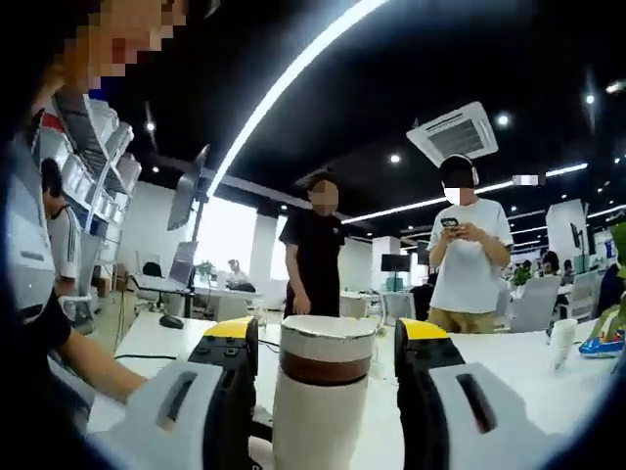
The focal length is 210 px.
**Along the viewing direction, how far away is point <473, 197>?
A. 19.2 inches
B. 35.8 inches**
B. 35.8 inches

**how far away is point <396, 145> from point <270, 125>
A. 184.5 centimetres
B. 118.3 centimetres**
A. 184.5 centimetres

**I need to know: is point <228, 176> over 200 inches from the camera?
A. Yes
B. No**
B. No

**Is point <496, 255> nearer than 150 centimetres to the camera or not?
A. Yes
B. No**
A. Yes

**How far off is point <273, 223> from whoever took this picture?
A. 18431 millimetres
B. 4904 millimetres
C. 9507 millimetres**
B. 4904 millimetres

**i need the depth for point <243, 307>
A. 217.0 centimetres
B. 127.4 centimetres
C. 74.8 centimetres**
A. 217.0 centimetres

